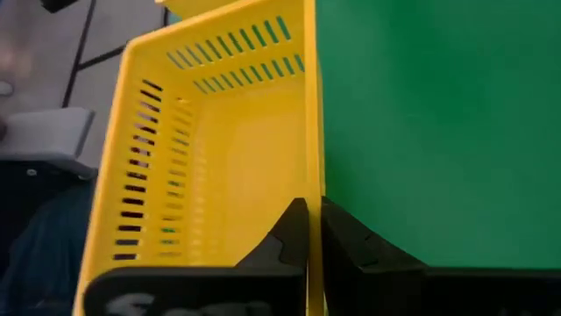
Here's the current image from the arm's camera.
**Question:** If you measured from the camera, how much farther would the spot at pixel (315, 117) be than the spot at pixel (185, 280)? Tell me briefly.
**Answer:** Approximately 2.8 inches.

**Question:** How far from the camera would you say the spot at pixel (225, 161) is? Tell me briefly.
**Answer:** 7.1 inches or so.

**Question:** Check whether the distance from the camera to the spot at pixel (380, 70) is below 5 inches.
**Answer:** no

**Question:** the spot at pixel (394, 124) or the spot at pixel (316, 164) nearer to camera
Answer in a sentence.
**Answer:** The spot at pixel (316, 164) sits closer.

